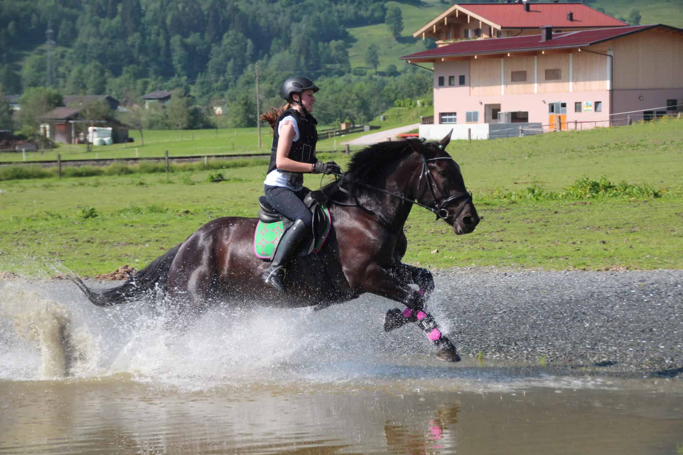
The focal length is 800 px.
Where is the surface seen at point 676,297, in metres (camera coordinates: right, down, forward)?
(4.23, 0.88, 10.14)

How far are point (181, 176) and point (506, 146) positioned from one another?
53.8 feet

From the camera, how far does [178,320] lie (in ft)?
27.4

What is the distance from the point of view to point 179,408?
718cm

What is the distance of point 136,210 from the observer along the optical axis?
21728 mm

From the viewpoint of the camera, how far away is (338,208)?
8101 mm

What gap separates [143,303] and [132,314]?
0.31 meters

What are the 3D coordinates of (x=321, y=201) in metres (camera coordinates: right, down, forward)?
(-0.20, -0.26, 8.04)

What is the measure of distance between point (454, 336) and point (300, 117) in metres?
3.05

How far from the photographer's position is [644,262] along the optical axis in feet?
41.8

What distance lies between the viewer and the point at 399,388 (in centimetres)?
748

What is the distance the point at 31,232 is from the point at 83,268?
4945 mm

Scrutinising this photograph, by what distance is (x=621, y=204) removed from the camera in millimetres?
18753

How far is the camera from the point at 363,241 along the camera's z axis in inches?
308

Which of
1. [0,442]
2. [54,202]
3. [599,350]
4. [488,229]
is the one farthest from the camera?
[54,202]

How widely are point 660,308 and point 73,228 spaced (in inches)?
542

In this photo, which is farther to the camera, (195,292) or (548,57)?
(548,57)

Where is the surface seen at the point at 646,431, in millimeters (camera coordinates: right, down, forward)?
(2321, 1551, 6112)

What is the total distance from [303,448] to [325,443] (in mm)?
201

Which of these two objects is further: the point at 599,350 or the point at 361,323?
the point at 361,323

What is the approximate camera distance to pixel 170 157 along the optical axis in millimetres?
49606

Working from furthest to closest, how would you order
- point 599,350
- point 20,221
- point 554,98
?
point 554,98 → point 20,221 → point 599,350

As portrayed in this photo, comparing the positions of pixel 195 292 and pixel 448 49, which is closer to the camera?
pixel 195 292
